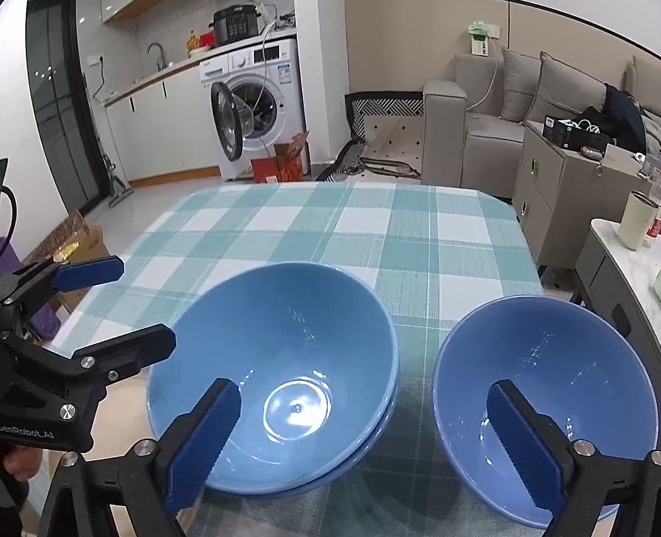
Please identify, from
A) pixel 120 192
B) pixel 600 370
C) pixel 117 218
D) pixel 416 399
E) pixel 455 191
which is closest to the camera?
pixel 600 370

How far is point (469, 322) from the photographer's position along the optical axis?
0.624 ft

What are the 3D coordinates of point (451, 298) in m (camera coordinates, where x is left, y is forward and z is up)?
(-0.133, 0.321, -0.032)

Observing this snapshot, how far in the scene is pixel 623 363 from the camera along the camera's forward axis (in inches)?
5.53

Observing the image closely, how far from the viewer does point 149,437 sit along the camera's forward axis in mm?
217

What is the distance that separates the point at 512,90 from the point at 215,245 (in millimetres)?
1737

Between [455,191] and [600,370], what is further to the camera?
[455,191]

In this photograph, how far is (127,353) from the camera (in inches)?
4.46

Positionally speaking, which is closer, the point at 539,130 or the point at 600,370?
the point at 600,370

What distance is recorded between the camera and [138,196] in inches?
85.32

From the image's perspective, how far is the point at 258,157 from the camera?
5.755ft

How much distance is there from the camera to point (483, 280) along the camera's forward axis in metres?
0.34

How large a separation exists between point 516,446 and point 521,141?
144.5 cm

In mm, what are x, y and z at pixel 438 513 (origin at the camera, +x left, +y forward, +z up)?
(-72, 159, -173)

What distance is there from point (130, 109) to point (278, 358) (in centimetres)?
260.0

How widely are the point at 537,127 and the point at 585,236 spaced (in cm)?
41.3

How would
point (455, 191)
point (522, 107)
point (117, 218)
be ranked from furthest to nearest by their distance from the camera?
point (117, 218)
point (522, 107)
point (455, 191)

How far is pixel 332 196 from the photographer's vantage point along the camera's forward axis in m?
0.55

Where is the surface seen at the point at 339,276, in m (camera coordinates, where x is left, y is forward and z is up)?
(-0.006, 0.216, -0.006)

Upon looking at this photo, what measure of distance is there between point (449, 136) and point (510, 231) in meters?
1.00

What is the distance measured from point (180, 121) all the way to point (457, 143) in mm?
1802

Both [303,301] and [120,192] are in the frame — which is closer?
[303,301]

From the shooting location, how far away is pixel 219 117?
1596mm
